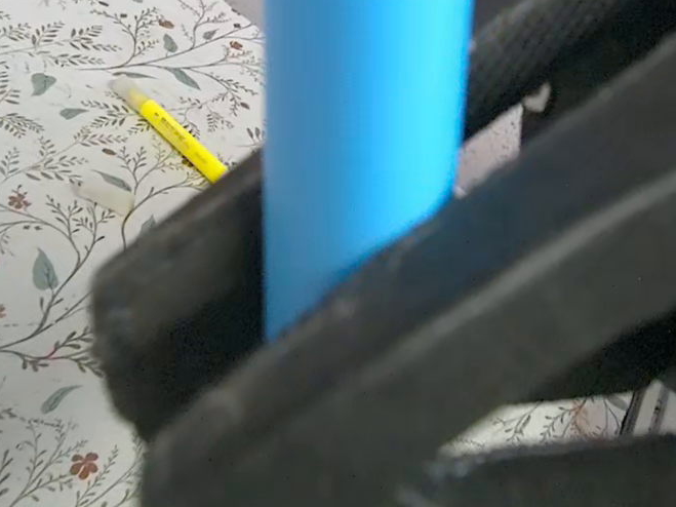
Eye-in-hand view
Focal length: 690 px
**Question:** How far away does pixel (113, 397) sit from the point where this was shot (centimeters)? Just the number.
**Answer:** 6.9

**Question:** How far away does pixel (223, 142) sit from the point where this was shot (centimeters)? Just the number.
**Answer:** 59.5

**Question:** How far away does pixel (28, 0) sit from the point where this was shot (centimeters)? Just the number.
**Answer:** 62.2

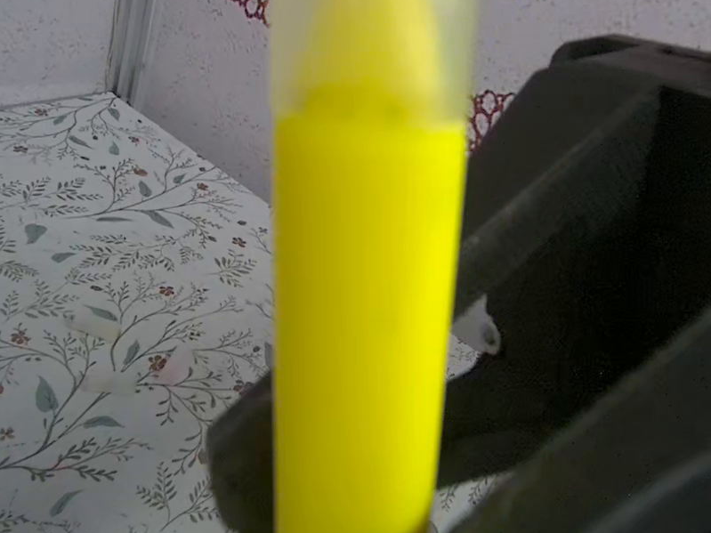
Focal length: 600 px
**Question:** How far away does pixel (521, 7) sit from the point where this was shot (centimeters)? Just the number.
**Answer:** 61.2

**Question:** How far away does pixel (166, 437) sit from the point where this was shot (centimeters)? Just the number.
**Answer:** 45.4

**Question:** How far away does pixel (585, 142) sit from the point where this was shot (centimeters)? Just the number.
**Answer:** 8.8

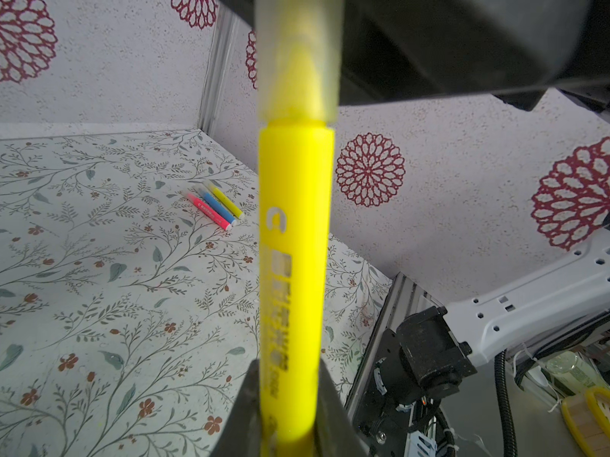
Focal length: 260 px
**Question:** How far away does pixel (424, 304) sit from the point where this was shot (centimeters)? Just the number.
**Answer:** 62.8

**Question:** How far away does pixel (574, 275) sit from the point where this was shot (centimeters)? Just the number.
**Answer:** 29.3

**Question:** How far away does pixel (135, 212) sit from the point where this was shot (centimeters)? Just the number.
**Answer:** 44.6

